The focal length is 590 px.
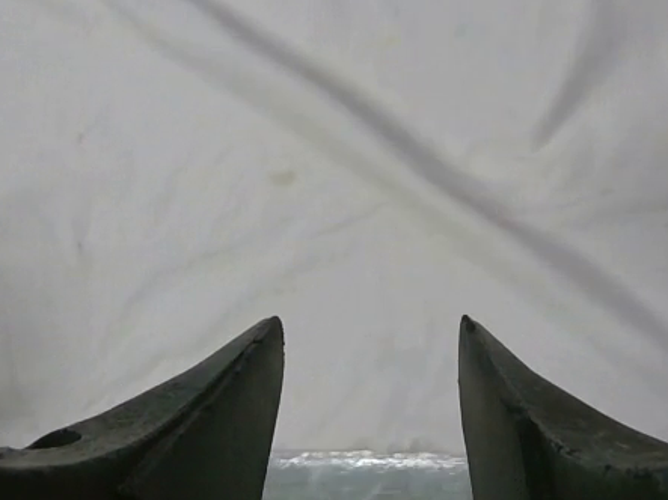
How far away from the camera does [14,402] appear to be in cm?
45.4

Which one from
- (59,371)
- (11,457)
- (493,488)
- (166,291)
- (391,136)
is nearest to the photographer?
(11,457)

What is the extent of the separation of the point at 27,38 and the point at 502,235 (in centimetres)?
39.3

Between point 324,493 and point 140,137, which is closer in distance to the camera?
point 324,493

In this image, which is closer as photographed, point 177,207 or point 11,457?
point 11,457

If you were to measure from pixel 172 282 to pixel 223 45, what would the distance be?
0.16 m

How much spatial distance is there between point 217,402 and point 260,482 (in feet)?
0.13

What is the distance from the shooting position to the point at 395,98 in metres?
0.34

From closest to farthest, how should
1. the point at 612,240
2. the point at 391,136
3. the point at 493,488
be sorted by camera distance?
the point at 493,488, the point at 612,240, the point at 391,136

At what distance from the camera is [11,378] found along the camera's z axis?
45.7 centimetres

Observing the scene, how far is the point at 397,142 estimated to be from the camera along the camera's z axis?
0.34 meters

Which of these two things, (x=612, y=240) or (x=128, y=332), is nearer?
(x=612, y=240)

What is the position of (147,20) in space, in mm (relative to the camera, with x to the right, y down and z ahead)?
(-129, -159, 426)

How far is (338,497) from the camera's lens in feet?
1.12

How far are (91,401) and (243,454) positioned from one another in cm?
35.3

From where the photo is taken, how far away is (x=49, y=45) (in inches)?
18.26

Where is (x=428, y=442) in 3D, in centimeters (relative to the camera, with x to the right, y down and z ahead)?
(5.2, 10.6, 32.0)

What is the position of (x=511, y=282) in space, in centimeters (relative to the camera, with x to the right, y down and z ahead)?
(9.5, 1.7, 30.7)

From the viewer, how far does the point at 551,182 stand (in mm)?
302

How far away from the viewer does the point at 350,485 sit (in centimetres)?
33.8

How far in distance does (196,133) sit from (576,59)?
0.24 metres

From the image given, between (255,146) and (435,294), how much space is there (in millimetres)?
149

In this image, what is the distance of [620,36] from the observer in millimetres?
292
